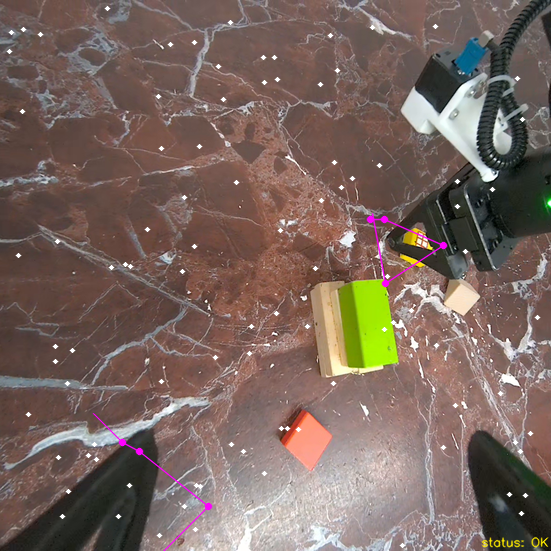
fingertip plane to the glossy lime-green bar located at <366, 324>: 12.8 centimeters
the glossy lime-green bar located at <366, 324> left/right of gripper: Right
